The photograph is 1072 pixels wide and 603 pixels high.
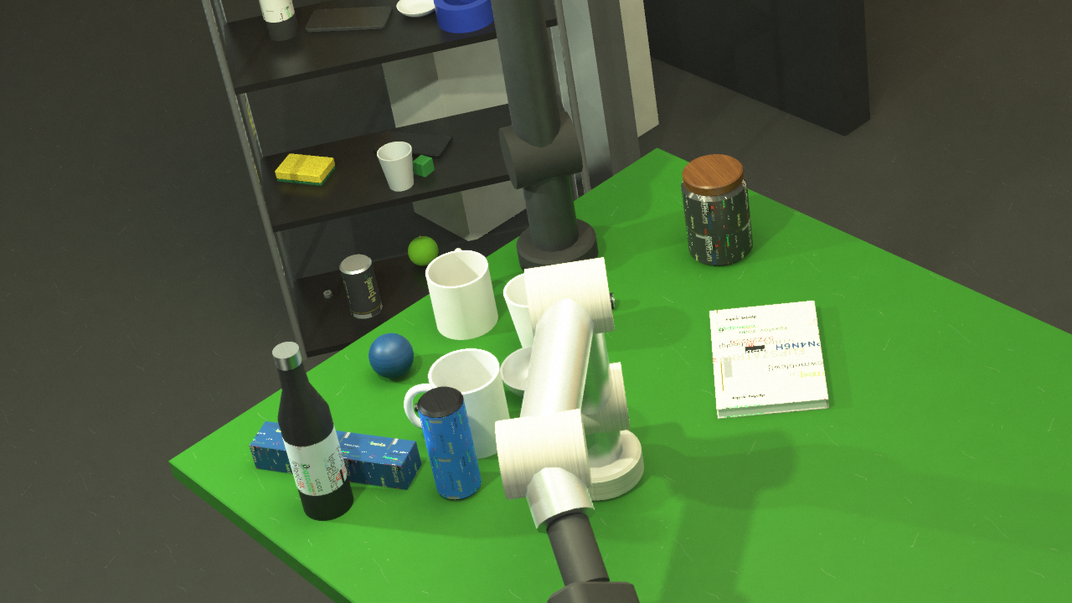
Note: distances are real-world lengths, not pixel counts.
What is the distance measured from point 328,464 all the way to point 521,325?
0.333 m

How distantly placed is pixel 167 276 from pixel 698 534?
7.749ft

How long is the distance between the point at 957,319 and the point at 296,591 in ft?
4.888

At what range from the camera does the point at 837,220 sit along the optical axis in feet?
13.596

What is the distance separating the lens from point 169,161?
472.5cm

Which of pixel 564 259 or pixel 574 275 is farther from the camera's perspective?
pixel 564 259

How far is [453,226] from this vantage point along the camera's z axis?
4.290m

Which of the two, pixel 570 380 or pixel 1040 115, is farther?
pixel 1040 115

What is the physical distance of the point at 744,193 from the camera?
2.552m

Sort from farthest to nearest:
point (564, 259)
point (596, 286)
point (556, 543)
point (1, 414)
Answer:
point (1, 414)
point (564, 259)
point (596, 286)
point (556, 543)

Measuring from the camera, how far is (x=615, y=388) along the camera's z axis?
2.213 meters

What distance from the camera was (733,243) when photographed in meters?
2.577

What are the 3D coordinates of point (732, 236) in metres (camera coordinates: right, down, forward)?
(0.253, -0.083, 2.571)

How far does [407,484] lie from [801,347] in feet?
1.659

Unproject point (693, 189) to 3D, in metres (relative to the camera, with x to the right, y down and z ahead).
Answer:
(0.201, -0.142, 2.540)

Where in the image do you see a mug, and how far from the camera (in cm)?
[461,295], 251.4 cm

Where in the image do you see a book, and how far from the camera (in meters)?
(767,360), 2.412 meters

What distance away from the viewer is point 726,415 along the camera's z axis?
2.362 meters

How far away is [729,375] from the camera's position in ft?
7.872
